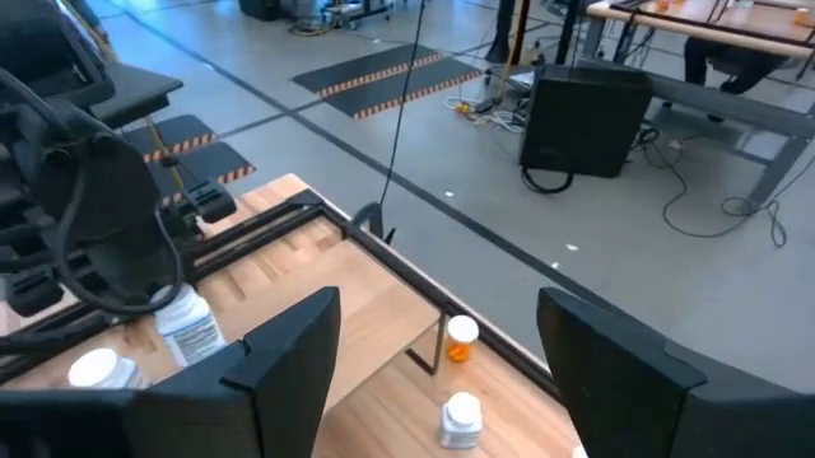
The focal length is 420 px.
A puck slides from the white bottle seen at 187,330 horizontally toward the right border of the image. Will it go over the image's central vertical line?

yes

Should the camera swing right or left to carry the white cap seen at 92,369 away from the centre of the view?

right

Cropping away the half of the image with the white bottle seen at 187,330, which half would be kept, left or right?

right

